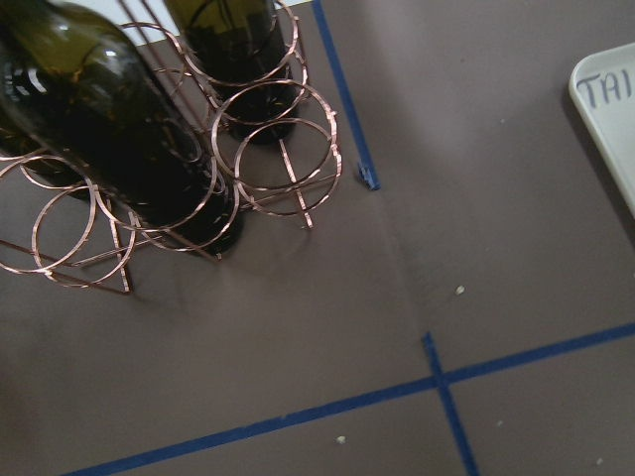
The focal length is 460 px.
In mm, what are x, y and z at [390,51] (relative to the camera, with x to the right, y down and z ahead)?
(72, -190, 461)

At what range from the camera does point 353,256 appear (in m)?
0.41

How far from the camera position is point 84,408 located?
0.40 metres

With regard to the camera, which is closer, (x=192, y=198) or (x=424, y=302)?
(x=192, y=198)

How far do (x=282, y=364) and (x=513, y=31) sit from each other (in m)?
0.39

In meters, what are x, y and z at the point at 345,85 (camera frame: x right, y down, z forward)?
(0.027, -0.153, 0.455)

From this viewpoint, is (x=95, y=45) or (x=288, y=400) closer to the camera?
(x=95, y=45)

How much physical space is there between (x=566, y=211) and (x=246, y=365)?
0.31 metres

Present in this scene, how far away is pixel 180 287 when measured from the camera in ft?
1.37

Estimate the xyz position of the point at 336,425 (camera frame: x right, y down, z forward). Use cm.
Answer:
(1.5, 15.1, 37.6)

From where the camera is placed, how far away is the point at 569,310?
384 mm

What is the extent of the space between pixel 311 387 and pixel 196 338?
108mm

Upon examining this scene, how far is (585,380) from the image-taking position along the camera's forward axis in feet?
1.21

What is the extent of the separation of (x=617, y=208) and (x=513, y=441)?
0.720 feet

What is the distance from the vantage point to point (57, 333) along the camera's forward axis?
1.361 ft

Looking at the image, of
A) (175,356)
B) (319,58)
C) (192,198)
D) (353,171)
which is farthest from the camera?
(319,58)

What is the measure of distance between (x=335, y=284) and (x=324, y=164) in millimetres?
114

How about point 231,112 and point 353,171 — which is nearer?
point 231,112

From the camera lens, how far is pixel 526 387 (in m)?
0.37

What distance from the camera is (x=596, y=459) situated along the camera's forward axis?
35.5 centimetres

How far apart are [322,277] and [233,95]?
16.9cm

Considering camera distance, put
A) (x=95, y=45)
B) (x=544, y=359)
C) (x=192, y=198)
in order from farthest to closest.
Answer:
(x=544, y=359)
(x=192, y=198)
(x=95, y=45)

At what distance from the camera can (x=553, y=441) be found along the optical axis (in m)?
0.36
